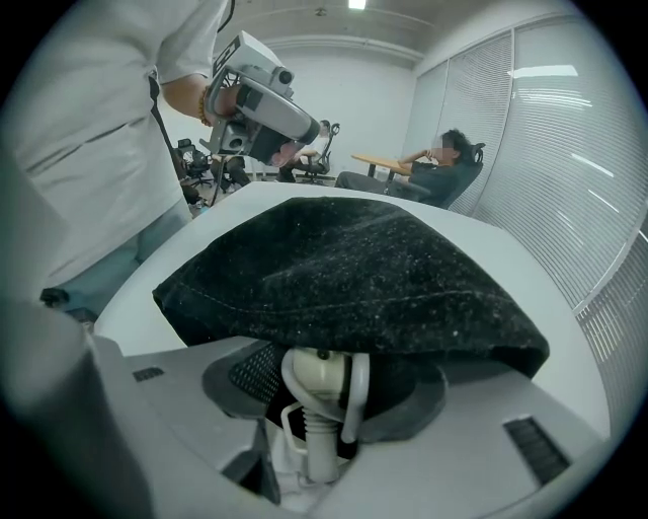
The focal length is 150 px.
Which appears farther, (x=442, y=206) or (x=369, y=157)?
(x=369, y=157)

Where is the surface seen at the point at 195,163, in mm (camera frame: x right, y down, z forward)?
(-2496, -1733, 2255)

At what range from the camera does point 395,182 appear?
911mm

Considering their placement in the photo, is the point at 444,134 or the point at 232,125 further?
the point at 444,134

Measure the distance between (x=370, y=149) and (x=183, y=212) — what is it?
3316 mm

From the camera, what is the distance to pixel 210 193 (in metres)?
2.286

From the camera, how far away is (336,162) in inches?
114.44

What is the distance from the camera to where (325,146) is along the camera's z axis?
7.080 feet

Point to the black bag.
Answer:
(344, 264)

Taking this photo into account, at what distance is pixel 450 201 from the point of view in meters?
0.865

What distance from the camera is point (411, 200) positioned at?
85.6 cm

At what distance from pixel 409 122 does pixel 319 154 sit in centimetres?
189.5

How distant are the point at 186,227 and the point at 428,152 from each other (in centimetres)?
163.0

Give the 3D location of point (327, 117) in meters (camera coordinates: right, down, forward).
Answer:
(0.072, -2.609, 2.420)

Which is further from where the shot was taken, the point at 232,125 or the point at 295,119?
the point at 232,125

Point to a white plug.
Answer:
(316, 370)

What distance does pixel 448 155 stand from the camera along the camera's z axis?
0.839 m

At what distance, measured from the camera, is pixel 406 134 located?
2328 mm

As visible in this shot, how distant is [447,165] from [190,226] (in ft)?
4.710
